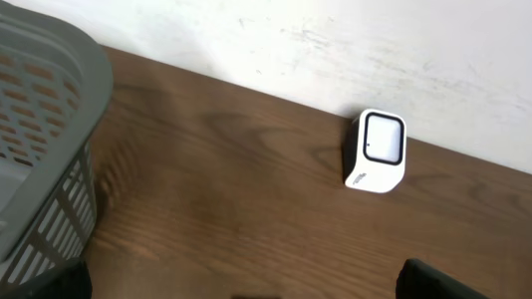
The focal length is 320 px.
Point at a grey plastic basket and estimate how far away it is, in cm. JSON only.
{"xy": [16, 78], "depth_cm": 32.7}
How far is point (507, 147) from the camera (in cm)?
63.0
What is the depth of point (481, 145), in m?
0.642
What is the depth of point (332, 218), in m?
0.532
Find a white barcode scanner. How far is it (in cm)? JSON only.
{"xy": [377, 133], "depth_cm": 53.8}
